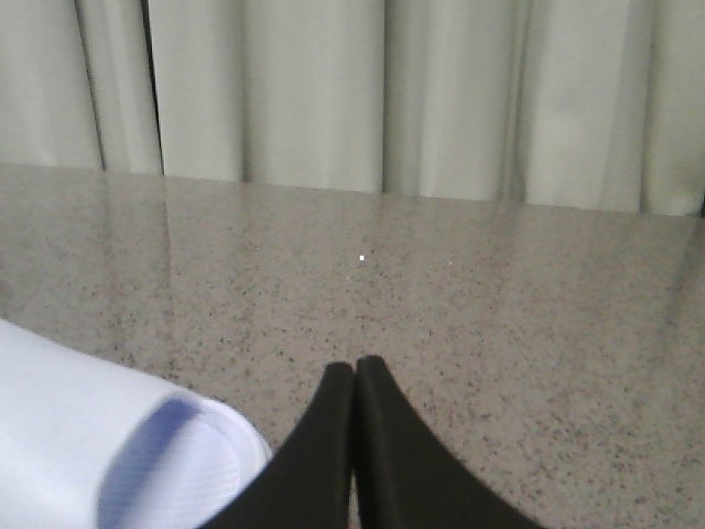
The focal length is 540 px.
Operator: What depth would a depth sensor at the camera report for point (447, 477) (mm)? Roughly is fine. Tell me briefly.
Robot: Maybe 71 mm.
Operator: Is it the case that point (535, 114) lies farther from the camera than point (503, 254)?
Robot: Yes.
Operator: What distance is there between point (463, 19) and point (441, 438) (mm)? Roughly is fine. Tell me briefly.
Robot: About 460 mm.
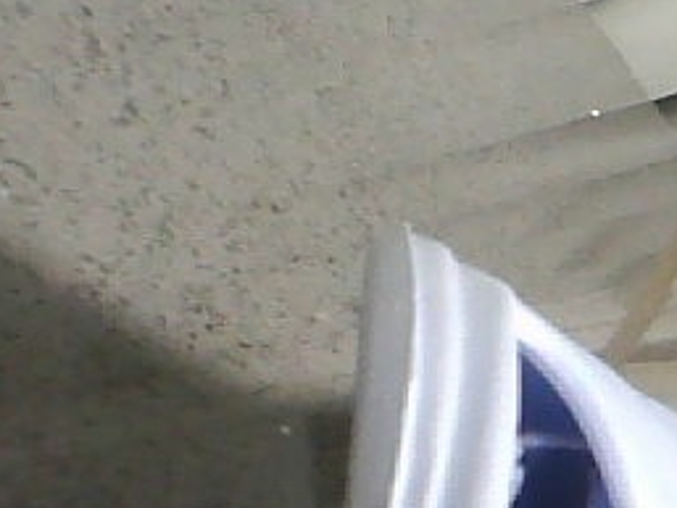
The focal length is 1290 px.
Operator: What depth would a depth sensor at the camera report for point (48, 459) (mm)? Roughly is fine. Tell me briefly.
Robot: Maybe 236 mm.
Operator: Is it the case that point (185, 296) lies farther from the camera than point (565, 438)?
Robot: Yes.
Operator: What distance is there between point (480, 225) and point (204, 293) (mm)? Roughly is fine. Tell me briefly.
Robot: About 212 mm.
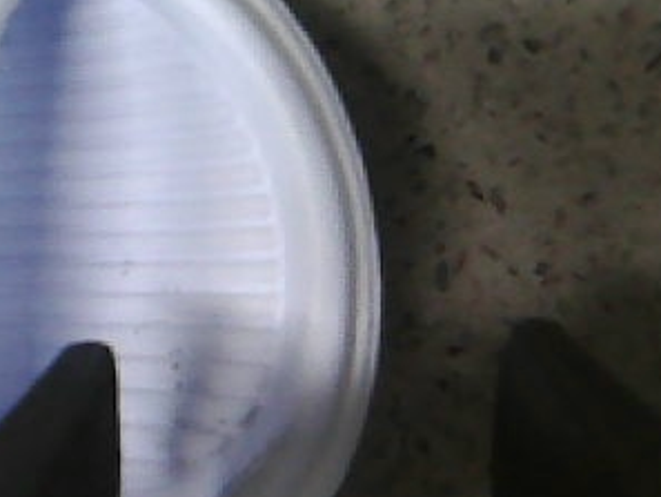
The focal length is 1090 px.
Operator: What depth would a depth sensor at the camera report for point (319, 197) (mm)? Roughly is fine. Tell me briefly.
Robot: Maybe 133 mm.
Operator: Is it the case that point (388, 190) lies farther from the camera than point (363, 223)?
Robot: Yes.
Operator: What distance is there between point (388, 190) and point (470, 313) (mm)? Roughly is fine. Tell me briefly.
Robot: About 21 mm.
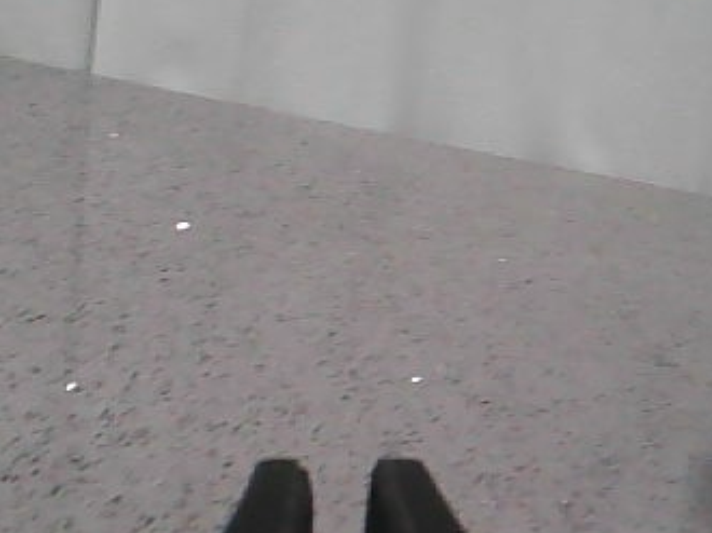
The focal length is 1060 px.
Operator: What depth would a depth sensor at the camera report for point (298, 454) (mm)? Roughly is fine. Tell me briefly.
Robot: Maybe 314 mm.
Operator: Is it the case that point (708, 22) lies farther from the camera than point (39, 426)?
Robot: Yes.
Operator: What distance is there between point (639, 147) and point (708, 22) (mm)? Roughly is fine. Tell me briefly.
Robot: About 81 mm.
